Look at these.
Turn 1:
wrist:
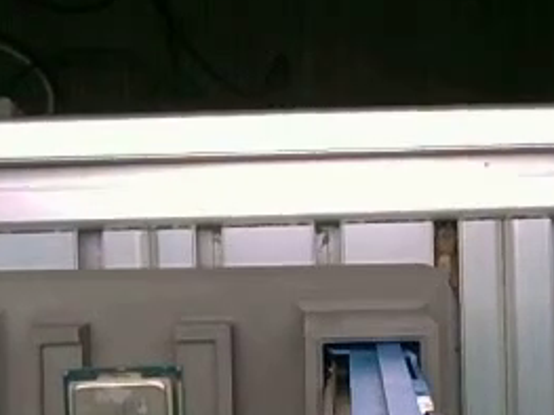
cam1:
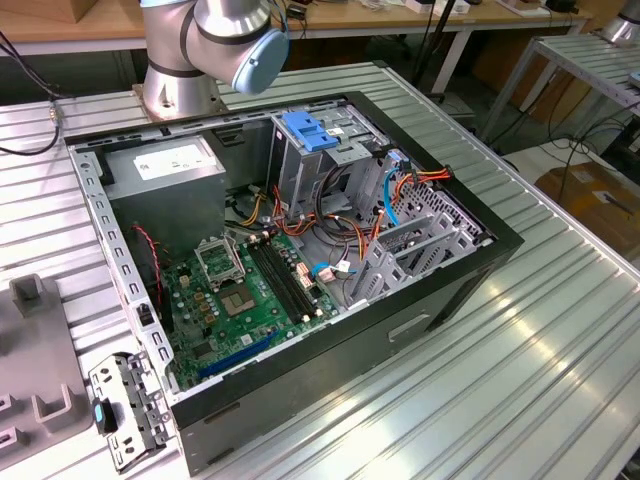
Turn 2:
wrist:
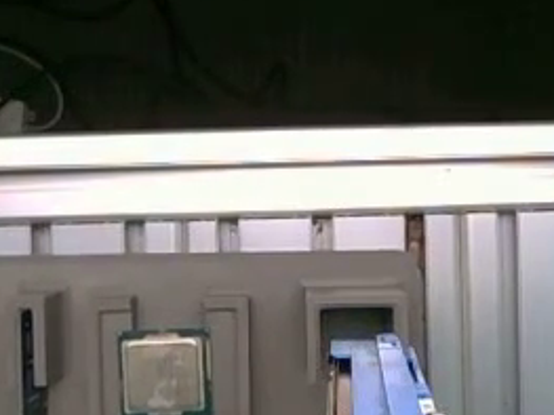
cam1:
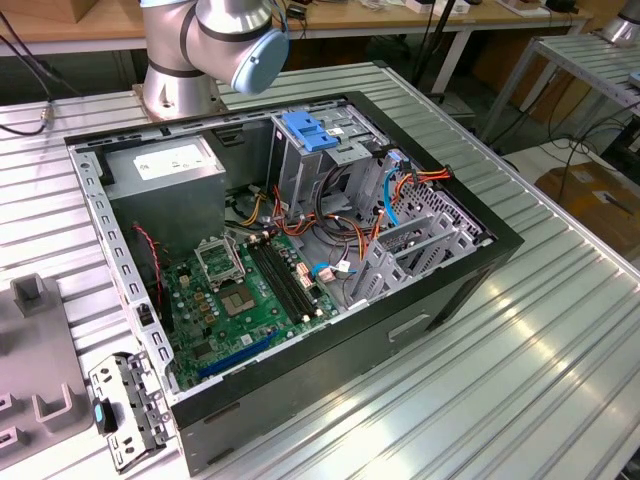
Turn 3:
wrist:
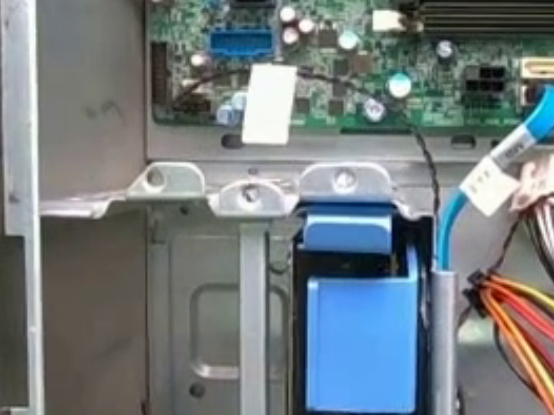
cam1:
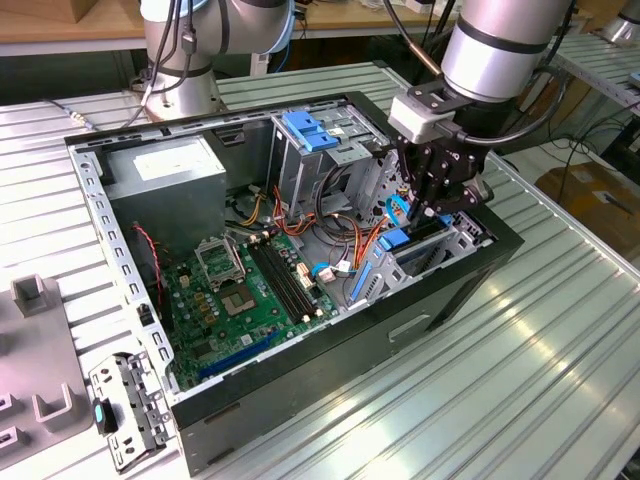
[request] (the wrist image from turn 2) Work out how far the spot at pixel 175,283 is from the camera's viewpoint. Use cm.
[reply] ~34.7 cm
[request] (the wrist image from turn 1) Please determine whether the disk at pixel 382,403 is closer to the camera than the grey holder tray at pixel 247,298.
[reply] yep
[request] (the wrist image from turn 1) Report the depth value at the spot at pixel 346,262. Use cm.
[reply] ~28.1 cm
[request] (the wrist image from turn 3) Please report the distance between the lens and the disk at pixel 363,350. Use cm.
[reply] ~16.0 cm
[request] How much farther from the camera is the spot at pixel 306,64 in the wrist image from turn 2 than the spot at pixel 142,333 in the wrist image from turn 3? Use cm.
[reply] 86.2 cm
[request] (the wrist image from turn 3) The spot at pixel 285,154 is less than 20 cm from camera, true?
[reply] nope
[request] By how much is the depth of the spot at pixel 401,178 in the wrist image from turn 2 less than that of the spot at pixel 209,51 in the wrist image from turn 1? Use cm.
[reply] 75.6 cm
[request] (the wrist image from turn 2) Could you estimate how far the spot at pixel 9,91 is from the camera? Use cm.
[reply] ~120.2 cm
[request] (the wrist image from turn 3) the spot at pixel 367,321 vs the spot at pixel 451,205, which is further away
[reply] the spot at pixel 451,205
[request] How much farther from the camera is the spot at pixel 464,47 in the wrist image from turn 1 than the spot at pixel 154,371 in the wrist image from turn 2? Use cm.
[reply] 74.9 cm
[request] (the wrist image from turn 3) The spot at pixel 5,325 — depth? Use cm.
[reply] ~15.8 cm
